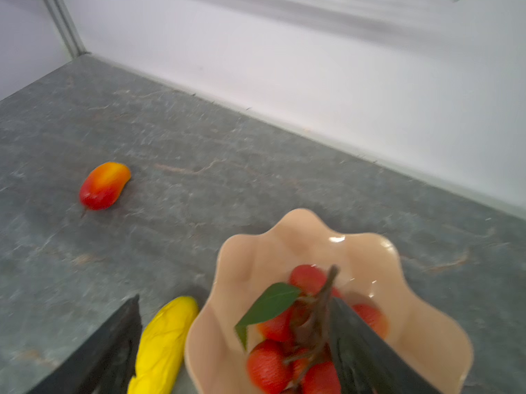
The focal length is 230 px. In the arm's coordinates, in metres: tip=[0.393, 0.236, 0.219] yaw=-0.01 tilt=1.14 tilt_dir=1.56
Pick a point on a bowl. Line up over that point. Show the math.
Bowl: at (257, 259)
Spot straight below the gripper: (229, 350)
Gap right in the picture: about 0.033 m
Gap up in the picture: about 0.083 m
Picture right, in the arm's axes = (cos(yaw), sin(yaw)) = (cos(-0.01), sin(-0.01)) = (1.000, -0.010)
Picture up, in the arm's axes = (-sin(yaw), cos(yaw)) = (0.010, 1.000)
Move = gap right * picture right + gap up * picture up = 0.033 * (1.000, -0.010) + 0.083 * (0.010, 1.000) = (0.034, 0.083) m
Target = tip + move = (0.393, 0.236) + (0.034, 0.083) = (0.427, 0.319) m
Distance to move = sqrt(0.034^2 + 0.083^2) = 0.090 m
Lined up to begin with (within 0.02 m)? 0.090 >= 0.02, so no
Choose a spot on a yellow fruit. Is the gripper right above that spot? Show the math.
Yellow fruit: at (163, 338)
Spot straight below the gripper: (229, 350)
Gap right in the picture: about -0.063 m
Gap up in the picture: about 0.008 m
Picture right, in the arm's axes = (cos(yaw), sin(yaw)) = (cos(-0.01), sin(-0.01)) = (1.000, -0.010)
Picture up, in the arm's axes = (-sin(yaw), cos(yaw)) = (0.010, 1.000)
Move = gap right * picture right + gap up * picture up = -0.063 * (1.000, -0.010) + 0.008 * (0.010, 1.000) = (-0.063, 0.009) m
Target = tip + move = (0.393, 0.236) + (-0.063, 0.009) = (0.330, 0.245) m
Distance to move = sqrt((-0.063)^2 + 0.009^2) = 0.064 m
Lined up (within 0.02 m)? 0.064 >= 0.02, so no
